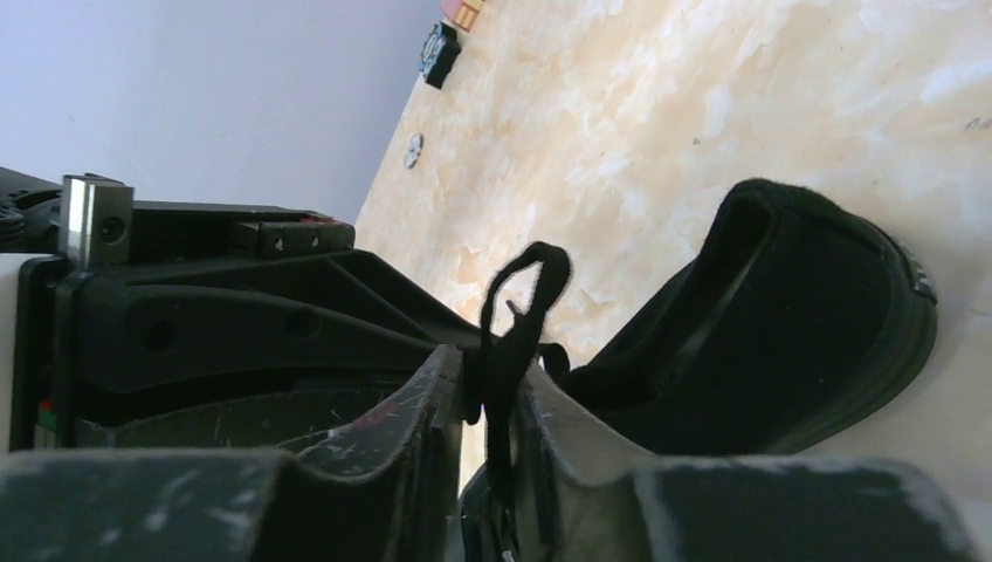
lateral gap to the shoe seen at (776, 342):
Right by 8.1 cm.
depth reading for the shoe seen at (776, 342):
13.8 cm.
